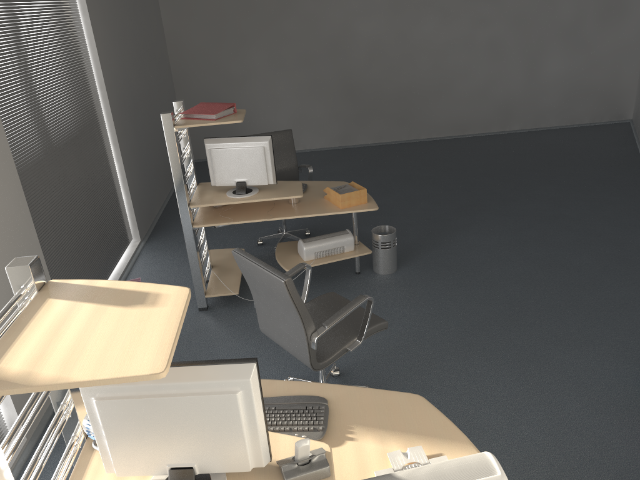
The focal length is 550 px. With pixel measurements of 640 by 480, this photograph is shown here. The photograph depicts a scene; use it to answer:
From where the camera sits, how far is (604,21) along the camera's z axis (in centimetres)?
811

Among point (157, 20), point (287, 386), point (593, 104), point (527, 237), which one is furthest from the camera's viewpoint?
point (593, 104)

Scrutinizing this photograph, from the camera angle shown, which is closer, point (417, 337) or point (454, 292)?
point (417, 337)

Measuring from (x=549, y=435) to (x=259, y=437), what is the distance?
1975mm

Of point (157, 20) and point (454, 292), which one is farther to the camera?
point (157, 20)

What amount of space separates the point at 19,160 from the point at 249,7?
5.12 meters

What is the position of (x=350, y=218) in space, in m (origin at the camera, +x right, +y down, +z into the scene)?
(0.33, -0.23, 5.94)

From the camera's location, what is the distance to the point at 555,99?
853 centimetres

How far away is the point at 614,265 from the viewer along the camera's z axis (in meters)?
4.57

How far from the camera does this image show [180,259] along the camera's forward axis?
532 centimetres

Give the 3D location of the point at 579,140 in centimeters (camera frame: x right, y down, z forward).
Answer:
(374, -144, 799)

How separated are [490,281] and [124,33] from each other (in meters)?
4.47

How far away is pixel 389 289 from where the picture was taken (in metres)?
4.49

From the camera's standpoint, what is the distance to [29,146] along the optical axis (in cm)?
366

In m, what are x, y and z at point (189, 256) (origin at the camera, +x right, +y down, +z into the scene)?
(-0.99, 0.13, 4.20)

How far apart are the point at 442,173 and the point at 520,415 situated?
4.43 m

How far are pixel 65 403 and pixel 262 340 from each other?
2158 mm

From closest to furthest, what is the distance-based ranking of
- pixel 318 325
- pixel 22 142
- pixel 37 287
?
pixel 37 287
pixel 318 325
pixel 22 142

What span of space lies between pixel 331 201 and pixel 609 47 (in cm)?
633

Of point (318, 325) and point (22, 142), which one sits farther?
point (22, 142)

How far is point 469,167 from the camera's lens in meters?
7.25

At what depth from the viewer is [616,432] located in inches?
115

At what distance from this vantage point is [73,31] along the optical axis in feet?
15.1
